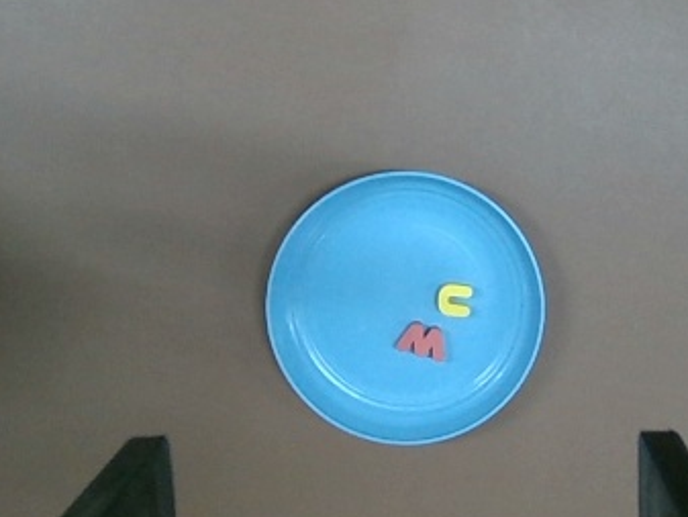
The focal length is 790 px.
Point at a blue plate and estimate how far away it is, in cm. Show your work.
Pixel: (407, 297)
Opposite edges: (268, 308), (544, 308)
Size in pixels = 544 − 268 = 276 px
Physical size ≈ 19.7 cm
Depth = focal length × physical size / size in pixels = 790 × 19.7 / 276 = 56.4 cm
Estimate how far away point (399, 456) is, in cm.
59.1
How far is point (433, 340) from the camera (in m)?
0.58
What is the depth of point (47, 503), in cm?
59.8
